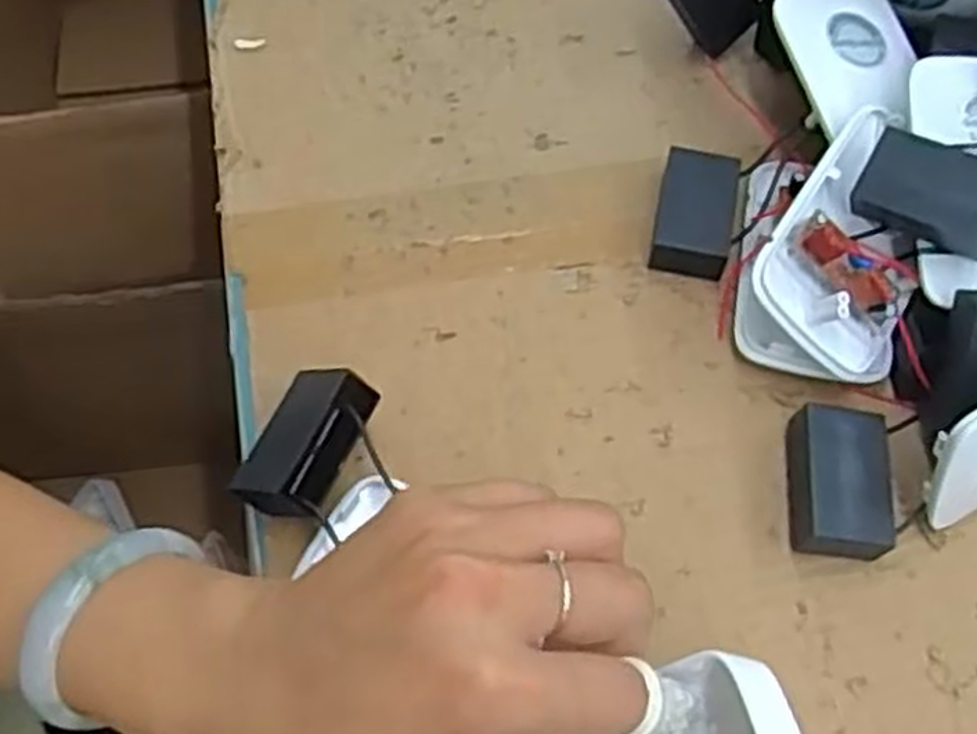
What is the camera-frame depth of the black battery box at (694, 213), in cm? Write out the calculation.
Edge pixels: (709, 152), (686, 276)
Real span across the line of sight ≈ 4.9 cm
Span in pixels = sqrt((709 - 686)^2 + (276 - 152)^2) = 126 px
Focal length ≈ 1050 px
Depth = focal length * real span / span in pixels = 1050 * 4.9 / 126 = 40.8 cm
